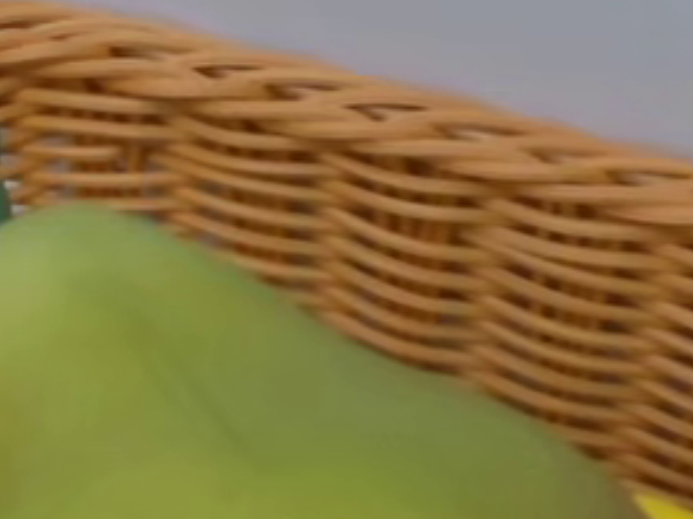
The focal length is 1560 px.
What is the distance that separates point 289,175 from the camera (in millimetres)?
240

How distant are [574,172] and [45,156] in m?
0.083

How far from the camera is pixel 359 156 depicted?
9.31 inches

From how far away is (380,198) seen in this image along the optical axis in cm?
23.8

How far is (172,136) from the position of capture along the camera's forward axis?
0.241m

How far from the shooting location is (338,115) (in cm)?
23.2

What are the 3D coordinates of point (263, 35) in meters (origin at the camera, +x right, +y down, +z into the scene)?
(-0.013, -0.035, 0.244)

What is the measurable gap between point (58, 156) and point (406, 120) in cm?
5.7

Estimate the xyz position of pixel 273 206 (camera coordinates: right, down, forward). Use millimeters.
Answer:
(-11, -8, 245)

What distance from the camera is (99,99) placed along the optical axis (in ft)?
0.786

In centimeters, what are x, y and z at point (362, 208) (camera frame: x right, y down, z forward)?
(0.2, -0.8, 24.3)

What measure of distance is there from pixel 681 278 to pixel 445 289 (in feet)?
0.119

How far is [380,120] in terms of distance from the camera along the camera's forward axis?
0.767ft

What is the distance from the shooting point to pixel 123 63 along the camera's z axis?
0.773 feet

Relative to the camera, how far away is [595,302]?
239 mm
